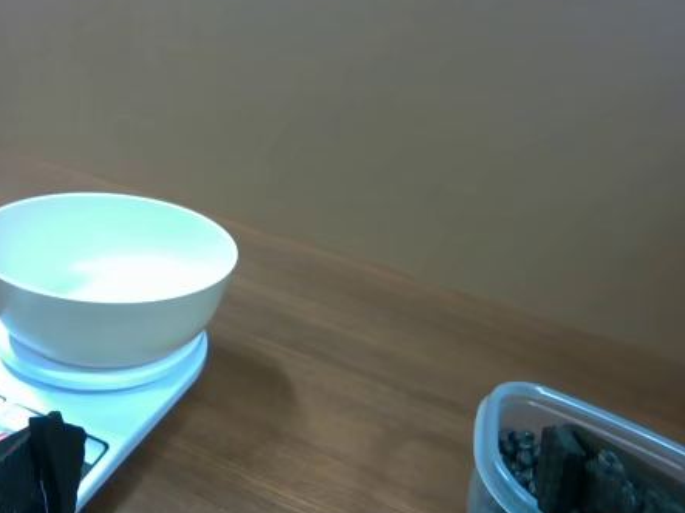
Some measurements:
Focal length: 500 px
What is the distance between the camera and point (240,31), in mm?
584 millimeters.
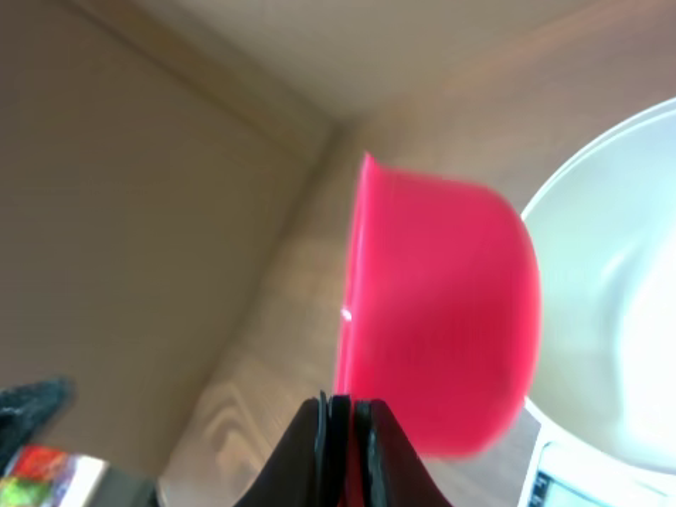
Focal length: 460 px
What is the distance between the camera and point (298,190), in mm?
925 millimeters.
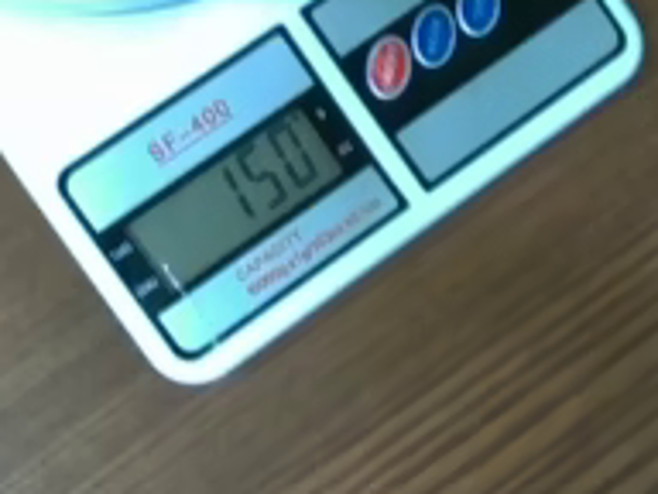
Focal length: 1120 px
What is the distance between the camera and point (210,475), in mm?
282 millimeters.
